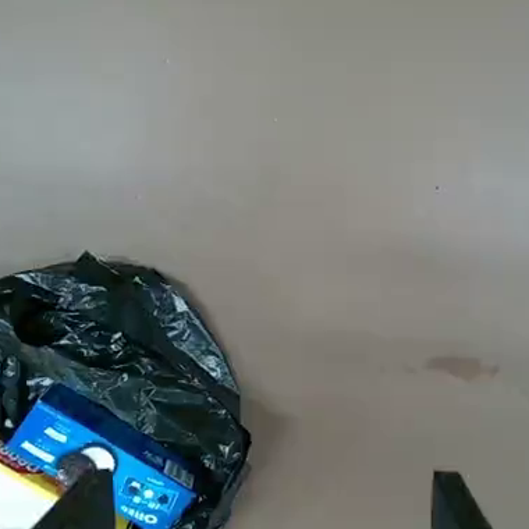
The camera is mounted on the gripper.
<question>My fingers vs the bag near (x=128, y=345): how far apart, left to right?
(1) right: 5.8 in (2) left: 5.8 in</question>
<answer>(2)</answer>
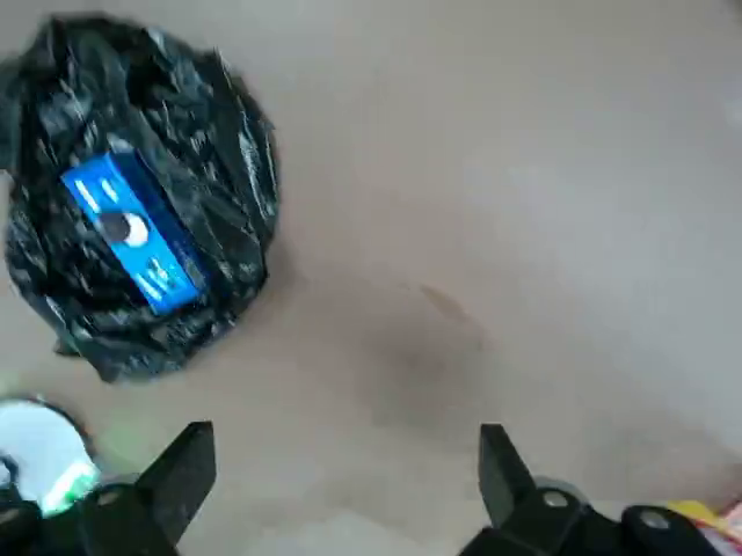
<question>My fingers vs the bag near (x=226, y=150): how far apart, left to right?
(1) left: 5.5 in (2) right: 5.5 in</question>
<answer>(1)</answer>
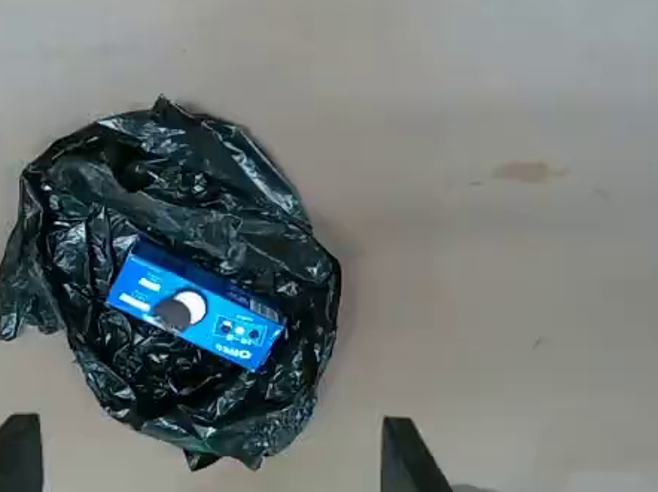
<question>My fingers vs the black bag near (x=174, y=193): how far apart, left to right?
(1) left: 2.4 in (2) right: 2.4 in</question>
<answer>(1)</answer>
